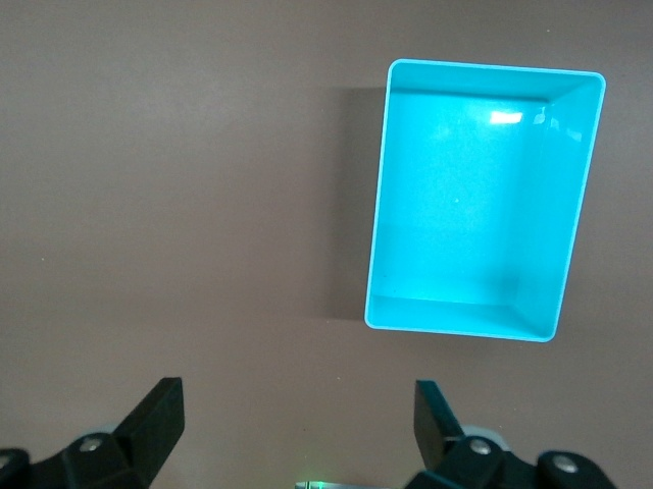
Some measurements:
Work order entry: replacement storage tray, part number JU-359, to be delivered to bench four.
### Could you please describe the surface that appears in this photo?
It is a plain, smooth, greyish-brown surface.

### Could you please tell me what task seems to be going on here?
Possibly picking or placing with a gripper

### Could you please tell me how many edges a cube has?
Twelve edges

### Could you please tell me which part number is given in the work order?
The part number given is JU-359.

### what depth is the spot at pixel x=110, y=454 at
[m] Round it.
0.10 m

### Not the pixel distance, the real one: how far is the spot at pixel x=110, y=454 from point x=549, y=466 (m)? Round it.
0.11 m

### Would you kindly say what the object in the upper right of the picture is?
It is an empty, bright blue rectangular bin.

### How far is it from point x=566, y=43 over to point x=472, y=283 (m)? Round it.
0.35 m

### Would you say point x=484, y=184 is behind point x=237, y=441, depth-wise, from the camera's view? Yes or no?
No

